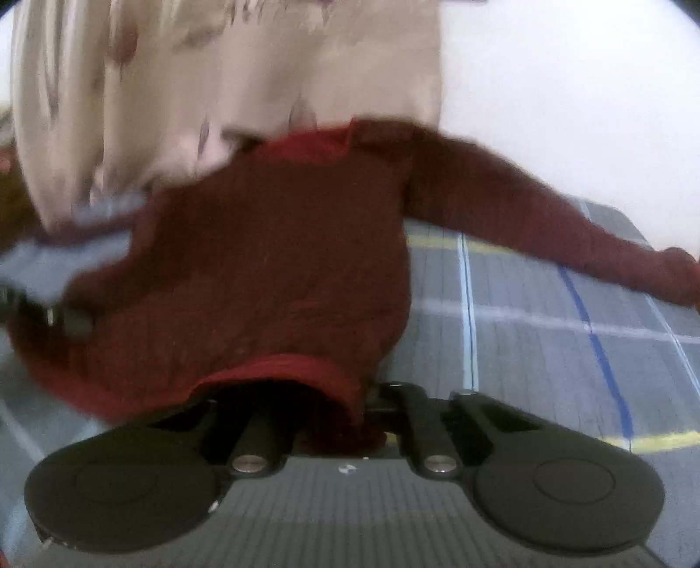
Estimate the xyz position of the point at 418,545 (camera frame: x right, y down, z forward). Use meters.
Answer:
(0.010, 0.037, 0.036)

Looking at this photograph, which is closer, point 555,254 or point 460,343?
point 460,343

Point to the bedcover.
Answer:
[546, 341]

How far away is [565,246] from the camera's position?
10.99 inches

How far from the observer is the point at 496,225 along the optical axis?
0.310 meters

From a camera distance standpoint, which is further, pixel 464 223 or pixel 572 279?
pixel 464 223

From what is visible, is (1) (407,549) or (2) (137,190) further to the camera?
(2) (137,190)

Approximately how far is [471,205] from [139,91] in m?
0.677

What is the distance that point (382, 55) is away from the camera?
1.371ft

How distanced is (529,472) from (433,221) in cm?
32.2

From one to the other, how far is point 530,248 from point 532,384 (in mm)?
174

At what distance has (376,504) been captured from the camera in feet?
0.152

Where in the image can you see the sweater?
(271, 271)

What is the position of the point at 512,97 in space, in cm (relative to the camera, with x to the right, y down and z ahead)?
(25.9, -30.7, 39.9)

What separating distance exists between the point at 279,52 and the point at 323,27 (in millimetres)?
88

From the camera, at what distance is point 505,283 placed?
10.55 inches

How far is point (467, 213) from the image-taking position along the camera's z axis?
12.65 inches

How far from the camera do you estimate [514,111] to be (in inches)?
16.16

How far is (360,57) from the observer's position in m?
0.429
